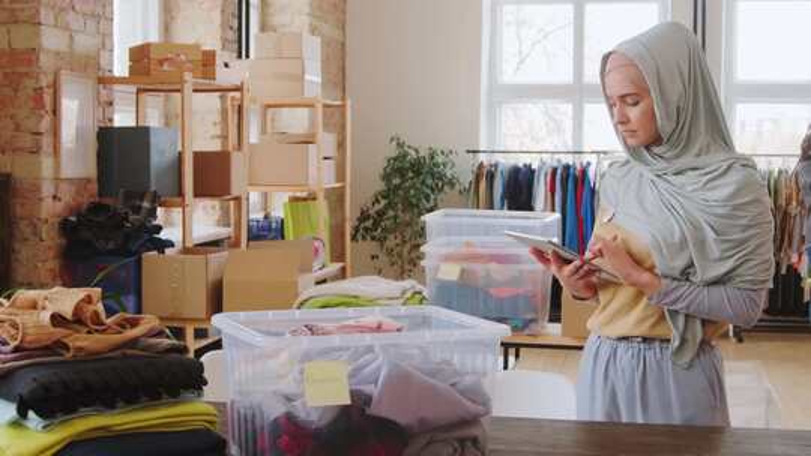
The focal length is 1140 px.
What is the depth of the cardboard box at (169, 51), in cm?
483.2
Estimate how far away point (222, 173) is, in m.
5.113
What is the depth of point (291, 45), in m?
6.422
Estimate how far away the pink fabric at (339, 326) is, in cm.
159.2
